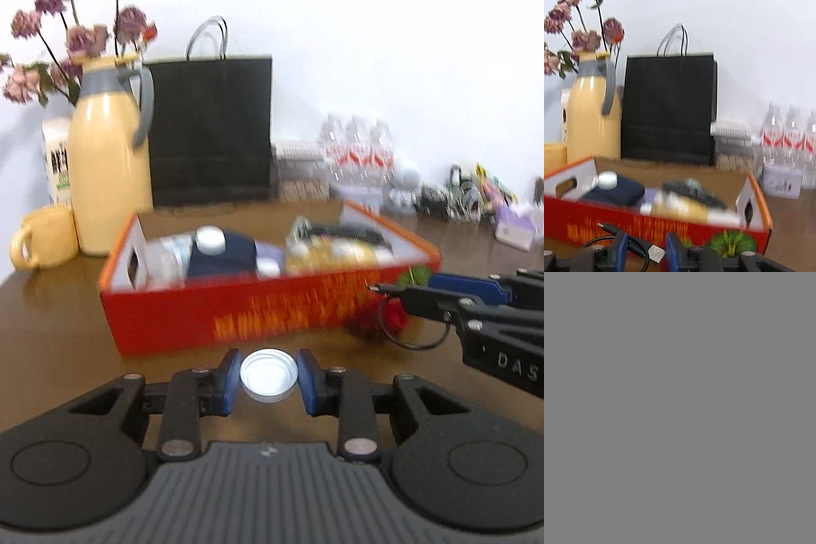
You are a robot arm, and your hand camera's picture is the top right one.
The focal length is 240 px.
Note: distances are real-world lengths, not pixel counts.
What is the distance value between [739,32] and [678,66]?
0.230 m

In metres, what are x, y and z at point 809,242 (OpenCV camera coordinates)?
(0.216, 0.158, 0.317)

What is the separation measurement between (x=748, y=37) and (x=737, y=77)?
12.9 cm

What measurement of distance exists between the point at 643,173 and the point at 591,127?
0.170 m

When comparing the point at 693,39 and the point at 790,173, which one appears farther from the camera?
the point at 693,39

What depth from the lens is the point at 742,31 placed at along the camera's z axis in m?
0.659

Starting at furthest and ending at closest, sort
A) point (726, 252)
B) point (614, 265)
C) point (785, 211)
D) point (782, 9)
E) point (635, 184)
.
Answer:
point (782, 9)
point (785, 211)
point (635, 184)
point (726, 252)
point (614, 265)

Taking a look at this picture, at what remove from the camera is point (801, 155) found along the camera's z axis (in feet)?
1.964

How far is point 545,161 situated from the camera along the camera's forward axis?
20.82 inches

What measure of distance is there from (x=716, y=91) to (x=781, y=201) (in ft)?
1.067

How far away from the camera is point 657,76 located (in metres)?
0.633

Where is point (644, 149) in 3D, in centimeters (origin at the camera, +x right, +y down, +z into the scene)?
(-9.7, 3.6, 64.8)

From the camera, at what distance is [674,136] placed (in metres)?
0.624

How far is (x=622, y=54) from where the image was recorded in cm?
75.9

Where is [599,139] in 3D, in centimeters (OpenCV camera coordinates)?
(-18.6, 0.4, 53.2)

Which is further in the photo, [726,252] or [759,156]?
[759,156]

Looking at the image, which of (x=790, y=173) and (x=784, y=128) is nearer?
(x=790, y=173)

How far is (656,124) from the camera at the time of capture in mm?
639

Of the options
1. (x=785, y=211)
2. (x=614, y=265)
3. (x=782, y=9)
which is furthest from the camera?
(x=782, y=9)

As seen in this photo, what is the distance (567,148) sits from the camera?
0.551m

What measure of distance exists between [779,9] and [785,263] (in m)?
0.684

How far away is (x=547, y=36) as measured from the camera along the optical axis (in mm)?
835

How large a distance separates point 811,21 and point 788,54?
15.1 cm
